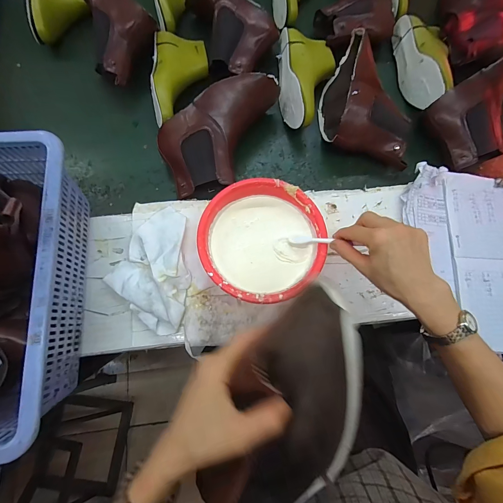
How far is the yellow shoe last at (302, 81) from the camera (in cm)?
57.8
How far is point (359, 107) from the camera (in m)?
0.500
